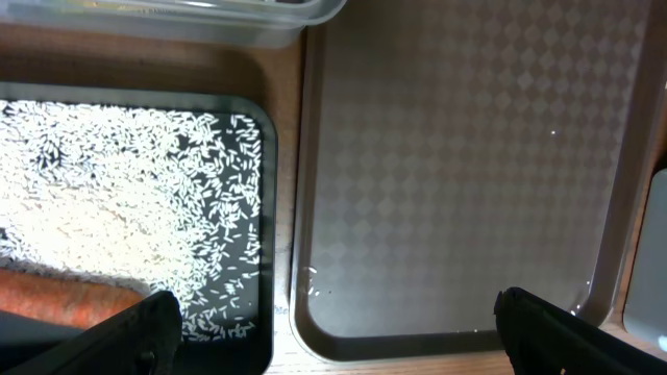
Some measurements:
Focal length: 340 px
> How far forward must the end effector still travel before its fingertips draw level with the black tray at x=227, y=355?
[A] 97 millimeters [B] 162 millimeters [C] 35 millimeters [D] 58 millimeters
A
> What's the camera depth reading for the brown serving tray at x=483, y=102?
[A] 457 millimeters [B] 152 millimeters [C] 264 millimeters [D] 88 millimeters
C
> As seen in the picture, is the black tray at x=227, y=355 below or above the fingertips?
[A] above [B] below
B
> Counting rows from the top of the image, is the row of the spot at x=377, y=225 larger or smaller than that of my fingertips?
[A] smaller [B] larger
A
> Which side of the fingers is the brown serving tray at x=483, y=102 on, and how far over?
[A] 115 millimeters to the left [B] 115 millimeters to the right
B
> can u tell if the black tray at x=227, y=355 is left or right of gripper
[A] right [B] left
B
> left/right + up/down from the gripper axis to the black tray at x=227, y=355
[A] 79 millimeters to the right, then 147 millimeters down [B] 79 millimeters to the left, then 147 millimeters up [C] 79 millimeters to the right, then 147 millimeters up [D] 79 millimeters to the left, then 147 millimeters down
D
